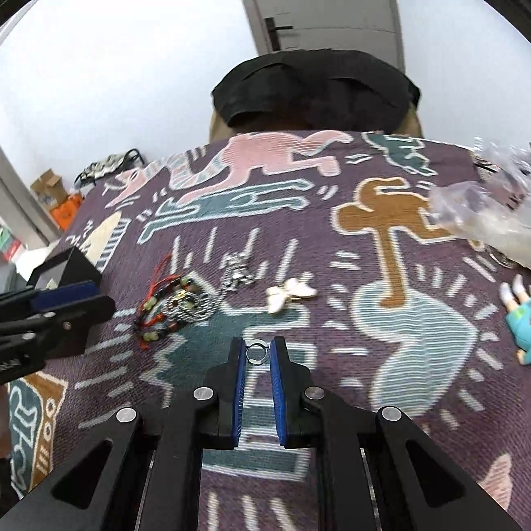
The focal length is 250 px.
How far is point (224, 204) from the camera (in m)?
0.31
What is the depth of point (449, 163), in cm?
27.0
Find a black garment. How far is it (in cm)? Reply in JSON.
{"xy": [328, 89], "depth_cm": 41.9}
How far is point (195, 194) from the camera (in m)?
0.35
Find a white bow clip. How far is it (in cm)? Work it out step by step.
Location: (293, 288)
Opposite edges: (266, 303), (307, 284)
Size in the image = √((307 - 266)² + (303 - 284)²) = 45 px
Actual size ≈ 3.7 cm
Distance from the camera = focal length · actual size / size in the image = 250 · 3.7 / 45 = 20.6 cm
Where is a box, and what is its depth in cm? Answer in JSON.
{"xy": [48, 187], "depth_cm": 166.6}
